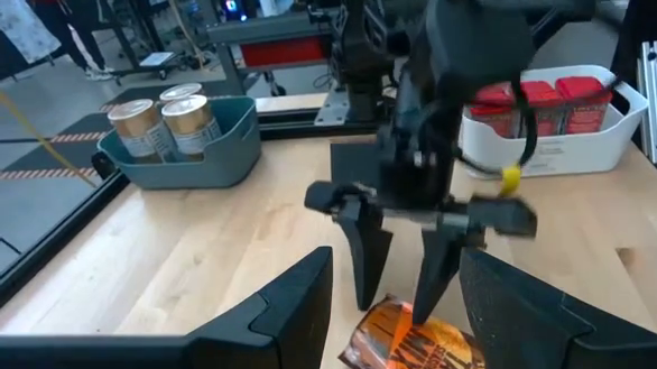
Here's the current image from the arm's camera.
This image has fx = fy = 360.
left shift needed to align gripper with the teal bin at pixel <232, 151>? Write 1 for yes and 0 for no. 1
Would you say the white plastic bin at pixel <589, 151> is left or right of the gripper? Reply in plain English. To reach the white plastic bin at pixel <589, 151>, the hand has to go right.
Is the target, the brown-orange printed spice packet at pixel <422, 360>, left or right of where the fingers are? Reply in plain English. Horizontally, the brown-orange printed spice packet at pixel <422, 360> is offset from the gripper to the right.
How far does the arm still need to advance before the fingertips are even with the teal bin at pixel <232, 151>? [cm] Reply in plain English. Projected onto the approach axis, the distance from the fingertips to the teal bin at pixel <232, 151> comes to 38.5 centimetres.
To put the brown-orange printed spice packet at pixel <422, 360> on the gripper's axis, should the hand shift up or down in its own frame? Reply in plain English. For pointing at the brown-orange printed spice packet at pixel <422, 360>, the required vertical shift in gripper coordinates is down.
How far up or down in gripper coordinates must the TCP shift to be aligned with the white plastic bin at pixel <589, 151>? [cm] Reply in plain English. The up/down move of the end effector in its own frame that lines it up with the white plastic bin at pixel <589, 151> is 2.7 centimetres down.
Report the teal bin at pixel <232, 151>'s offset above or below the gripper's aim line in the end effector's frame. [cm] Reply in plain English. The gripper's vertical error to the teal bin at pixel <232, 151>, expressed in its own frame, is 4.4 centimetres down.
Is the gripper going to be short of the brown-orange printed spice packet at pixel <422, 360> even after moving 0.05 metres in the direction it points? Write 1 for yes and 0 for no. 1
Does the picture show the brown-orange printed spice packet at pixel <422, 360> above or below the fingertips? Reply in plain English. The brown-orange printed spice packet at pixel <422, 360> appears below the fingertips in the picture.
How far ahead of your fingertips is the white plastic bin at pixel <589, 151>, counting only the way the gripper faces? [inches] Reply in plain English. The white plastic bin at pixel <589, 151> lies ahead of the gripper tips, along the gripper axis, by 12.1 inches.
